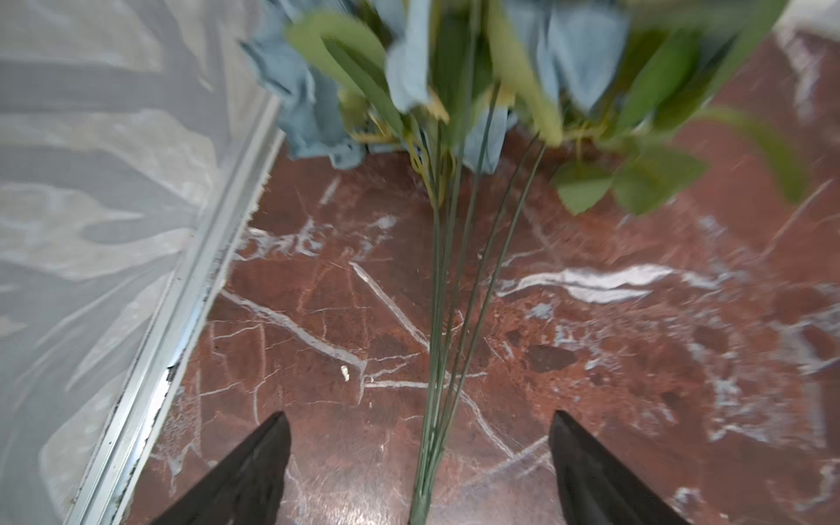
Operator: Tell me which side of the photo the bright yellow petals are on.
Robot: The petals aren't bright yellow; they are a dusty blue, at the top of the photo.
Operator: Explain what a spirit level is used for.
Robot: A spirit level is used to check whether a surface is perfectly horizontal or vertical.
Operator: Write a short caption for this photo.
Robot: A gripper reaches toward the slender green stems of a blue bouquet over red-brown marble.
Operator: Based on this wrist cam shot, is the dusty-blue roses at column 317, row 91 left of where the TCP is now?
Robot: Yes
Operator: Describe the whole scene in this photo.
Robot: A bunch of artificial-looking flowers with blue petals, green leaves and long thin stems is seen against a reddish-brown marble-patterned surface with white veins. Two dark, blurry gripper fingers come in from the bottom edge, on either side of the stems. On the left, a shiny metallic strip borders a pale grey and white patterned area.
